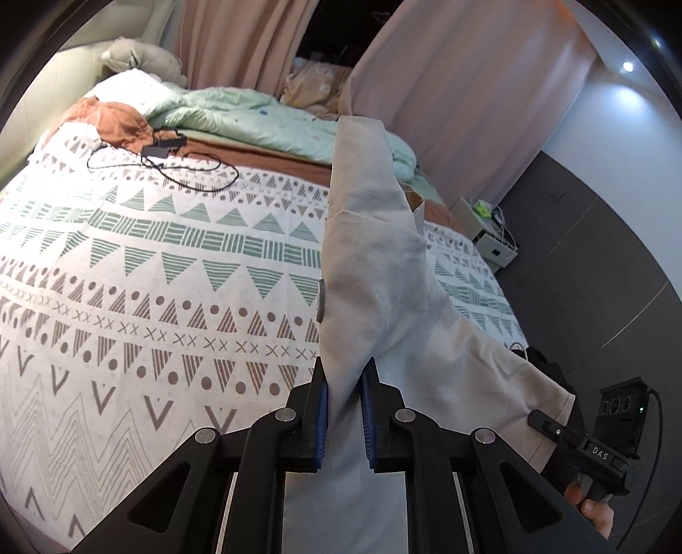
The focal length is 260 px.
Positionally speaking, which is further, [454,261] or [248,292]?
[454,261]

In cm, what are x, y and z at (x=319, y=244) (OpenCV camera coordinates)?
(-5.1, -11.3, 56.8)

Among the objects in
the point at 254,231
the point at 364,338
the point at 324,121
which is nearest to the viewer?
the point at 364,338

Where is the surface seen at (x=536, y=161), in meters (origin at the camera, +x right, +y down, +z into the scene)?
(1.529, -1.057, 1.434)

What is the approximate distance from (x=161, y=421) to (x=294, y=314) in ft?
0.869

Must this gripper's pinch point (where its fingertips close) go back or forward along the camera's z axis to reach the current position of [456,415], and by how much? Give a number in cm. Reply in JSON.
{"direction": "forward", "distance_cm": 5.4}

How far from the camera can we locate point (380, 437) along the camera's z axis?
0.072 meters

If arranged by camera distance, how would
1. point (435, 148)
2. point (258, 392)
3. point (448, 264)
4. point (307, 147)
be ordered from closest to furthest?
point (258, 392) → point (448, 264) → point (307, 147) → point (435, 148)

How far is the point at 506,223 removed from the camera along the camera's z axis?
5.672 feet

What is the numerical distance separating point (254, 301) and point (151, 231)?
0.261 meters

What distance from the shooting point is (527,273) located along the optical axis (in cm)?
151.3

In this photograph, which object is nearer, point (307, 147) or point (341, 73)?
point (307, 147)

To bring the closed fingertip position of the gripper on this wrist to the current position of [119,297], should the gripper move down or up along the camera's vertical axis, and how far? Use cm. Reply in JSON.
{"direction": "up", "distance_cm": 3.2}

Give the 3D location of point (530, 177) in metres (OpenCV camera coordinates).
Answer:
(1.473, -0.931, 1.501)

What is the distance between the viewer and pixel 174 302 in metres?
0.335

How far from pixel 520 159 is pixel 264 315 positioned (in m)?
2.027

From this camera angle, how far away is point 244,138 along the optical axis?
785mm

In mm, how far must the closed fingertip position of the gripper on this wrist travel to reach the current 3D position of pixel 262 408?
220

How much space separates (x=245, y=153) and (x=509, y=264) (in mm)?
1851

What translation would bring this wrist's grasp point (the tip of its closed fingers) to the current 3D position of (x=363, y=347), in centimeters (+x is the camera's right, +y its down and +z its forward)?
(0.9, -1.3, -2.4)

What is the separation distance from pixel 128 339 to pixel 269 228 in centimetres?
36.3

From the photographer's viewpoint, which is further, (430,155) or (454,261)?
(430,155)

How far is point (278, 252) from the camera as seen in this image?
1.632 feet

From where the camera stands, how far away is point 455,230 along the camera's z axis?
1.028 meters

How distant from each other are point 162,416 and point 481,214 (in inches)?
72.94

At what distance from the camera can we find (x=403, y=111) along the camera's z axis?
1212 mm

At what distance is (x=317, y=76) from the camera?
106.8 cm
